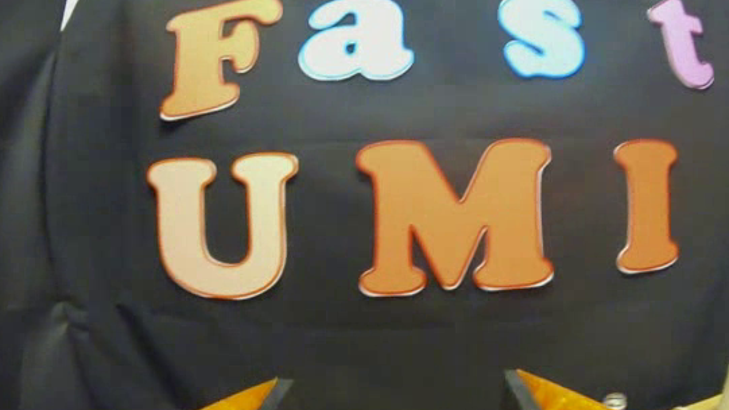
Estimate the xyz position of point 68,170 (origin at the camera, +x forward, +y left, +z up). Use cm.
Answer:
(80.6, 67.3, 8.0)

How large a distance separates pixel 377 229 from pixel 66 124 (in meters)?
0.76

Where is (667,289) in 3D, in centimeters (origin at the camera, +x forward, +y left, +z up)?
(74.2, -64.4, -21.4)

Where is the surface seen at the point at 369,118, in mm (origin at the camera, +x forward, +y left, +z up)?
(811, -9, 189)

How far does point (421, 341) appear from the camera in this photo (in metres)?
0.77

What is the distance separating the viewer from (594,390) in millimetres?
738

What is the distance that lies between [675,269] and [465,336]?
19.39 inches

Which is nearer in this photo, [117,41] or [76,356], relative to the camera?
[76,356]

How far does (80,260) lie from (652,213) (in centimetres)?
123.7

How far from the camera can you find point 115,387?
78.7cm

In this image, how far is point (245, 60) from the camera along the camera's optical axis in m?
0.85

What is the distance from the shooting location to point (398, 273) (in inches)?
30.52

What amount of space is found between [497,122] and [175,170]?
2.162 feet

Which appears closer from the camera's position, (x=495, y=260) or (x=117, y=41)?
(x=495, y=260)

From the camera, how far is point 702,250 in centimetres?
73.8

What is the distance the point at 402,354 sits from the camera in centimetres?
77.0

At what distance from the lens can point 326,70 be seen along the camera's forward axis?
833mm

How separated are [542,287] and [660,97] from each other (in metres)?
0.55

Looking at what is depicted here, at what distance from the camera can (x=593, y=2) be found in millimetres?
795

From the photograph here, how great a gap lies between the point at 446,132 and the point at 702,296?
72.2 centimetres
